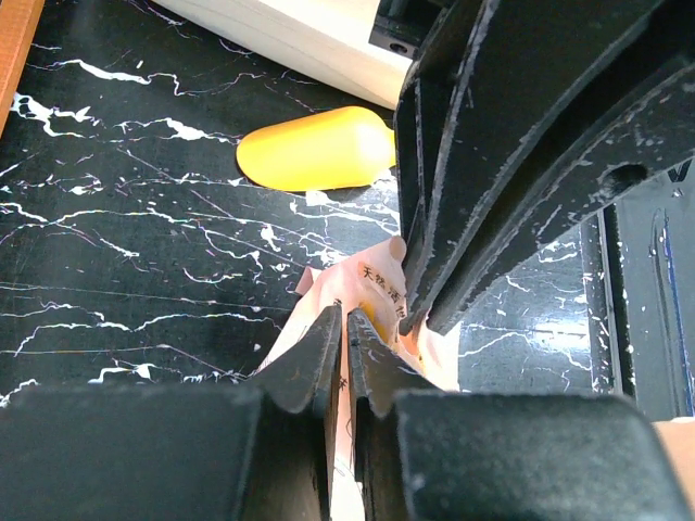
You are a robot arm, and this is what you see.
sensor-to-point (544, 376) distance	35.6 centimetres
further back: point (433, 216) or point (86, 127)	point (86, 127)
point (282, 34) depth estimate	29.2 centimetres
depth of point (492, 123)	8.3 centimetres
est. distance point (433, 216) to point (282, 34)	24.8 centimetres
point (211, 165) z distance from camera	31.7 centimetres
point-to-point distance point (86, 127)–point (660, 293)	51.8 centimetres
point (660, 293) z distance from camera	40.8 centimetres
